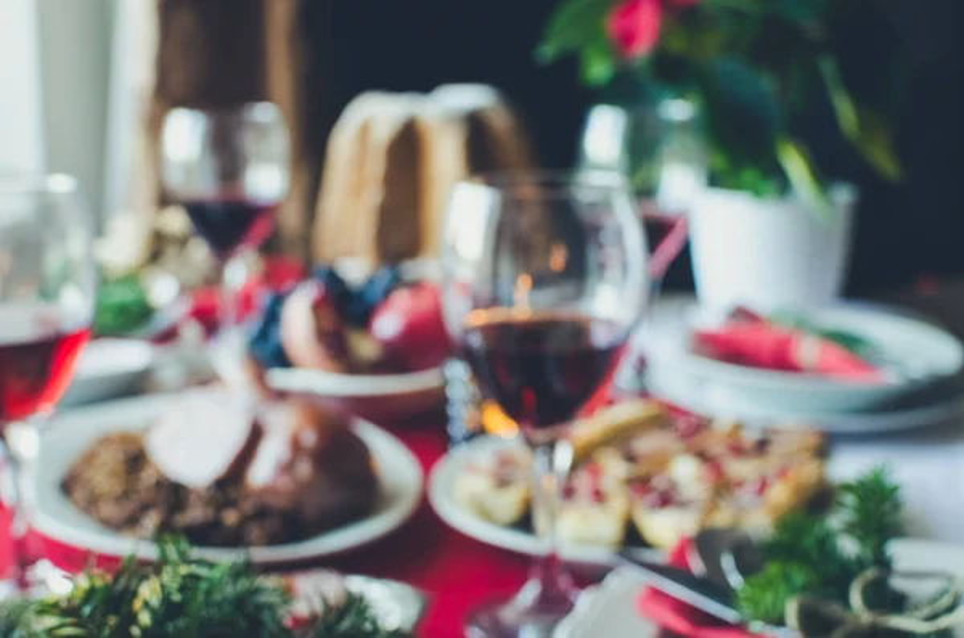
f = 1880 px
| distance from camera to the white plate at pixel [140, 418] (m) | 1.36 |
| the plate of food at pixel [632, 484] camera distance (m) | 1.27 |
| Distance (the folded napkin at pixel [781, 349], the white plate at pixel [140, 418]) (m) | 0.51 |
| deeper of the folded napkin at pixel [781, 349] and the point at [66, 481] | folded napkin at pixel [781, 349] |
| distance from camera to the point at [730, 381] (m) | 1.46 |
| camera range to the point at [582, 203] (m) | 1.18 |
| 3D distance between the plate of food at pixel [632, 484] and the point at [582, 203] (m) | 0.21 |
